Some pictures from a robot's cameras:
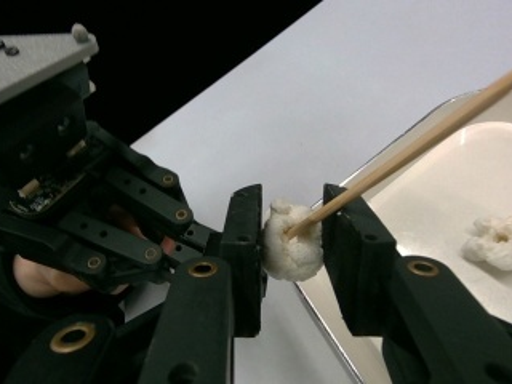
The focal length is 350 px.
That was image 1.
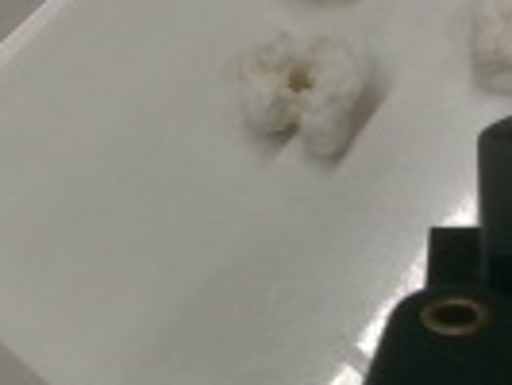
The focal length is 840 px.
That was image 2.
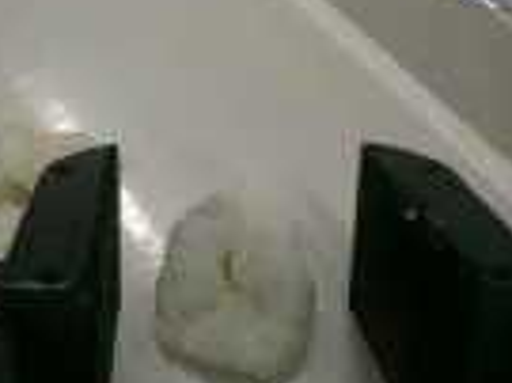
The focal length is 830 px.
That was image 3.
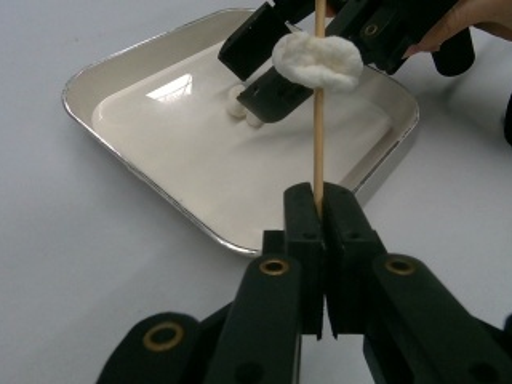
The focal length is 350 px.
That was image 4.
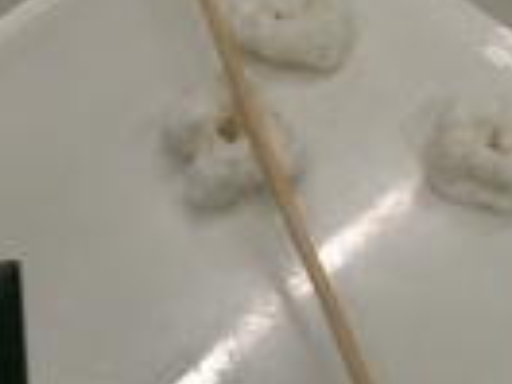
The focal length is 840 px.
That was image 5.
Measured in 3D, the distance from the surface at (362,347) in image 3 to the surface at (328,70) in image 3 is 46 mm.
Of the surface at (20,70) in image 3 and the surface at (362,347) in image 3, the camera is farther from the surface at (20,70) in image 3.
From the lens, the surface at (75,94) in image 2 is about 182 mm away.
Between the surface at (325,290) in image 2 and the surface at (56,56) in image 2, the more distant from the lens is the surface at (56,56) in image 2.
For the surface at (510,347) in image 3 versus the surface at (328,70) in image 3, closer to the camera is the surface at (510,347) in image 3.
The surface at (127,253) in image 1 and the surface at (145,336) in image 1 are 84 mm apart.
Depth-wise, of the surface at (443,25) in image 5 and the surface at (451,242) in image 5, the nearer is the surface at (451,242) in image 5.
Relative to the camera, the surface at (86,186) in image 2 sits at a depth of 174 mm.
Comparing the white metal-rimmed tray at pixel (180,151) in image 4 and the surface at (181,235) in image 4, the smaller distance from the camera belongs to the surface at (181,235) in image 4.
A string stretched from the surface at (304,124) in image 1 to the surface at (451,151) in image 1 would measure 129 mm.
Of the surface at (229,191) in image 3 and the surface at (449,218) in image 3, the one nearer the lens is the surface at (449,218) in image 3.
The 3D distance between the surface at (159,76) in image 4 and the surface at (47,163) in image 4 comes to 83 mm.
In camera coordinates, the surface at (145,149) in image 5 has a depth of 164 mm.
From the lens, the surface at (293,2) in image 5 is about 175 mm away.
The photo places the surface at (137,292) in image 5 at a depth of 148 mm.
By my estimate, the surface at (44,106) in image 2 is 183 mm from the camera.
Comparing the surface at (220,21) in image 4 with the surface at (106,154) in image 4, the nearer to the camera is the surface at (106,154) in image 4.
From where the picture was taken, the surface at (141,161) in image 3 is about 128 mm away.
